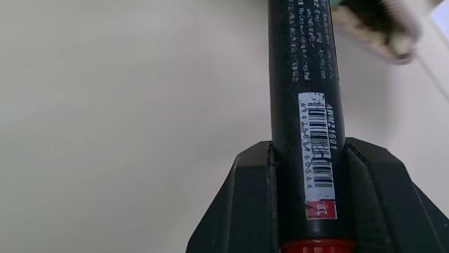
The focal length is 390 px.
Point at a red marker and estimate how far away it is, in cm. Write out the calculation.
Pixel: (302, 81)
Edge pixels: (269, 88), (338, 84)
Apparent size = √((338 − 269)² + (88 − 84)²) = 69 px
Actual size ≈ 1.7 cm
Depth = focal length × actual size ÷ apparent size = 390 × 1.7 ÷ 69 = 9.6 cm
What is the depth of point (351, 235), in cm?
7.7
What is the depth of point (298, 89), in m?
0.092
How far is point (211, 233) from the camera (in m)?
0.064
